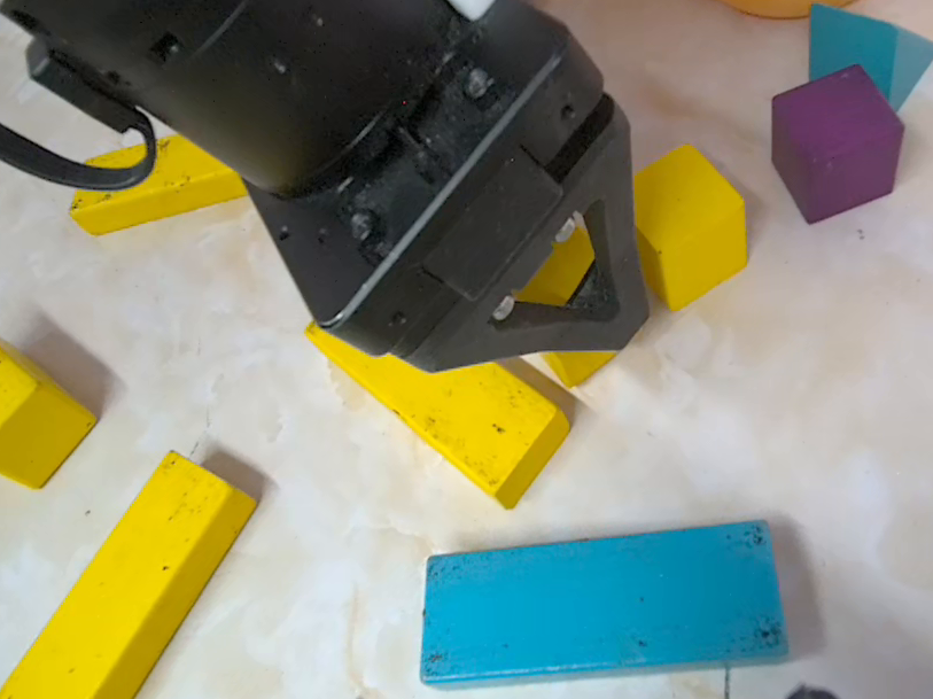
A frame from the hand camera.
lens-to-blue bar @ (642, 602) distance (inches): 7
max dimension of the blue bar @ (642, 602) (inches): 4
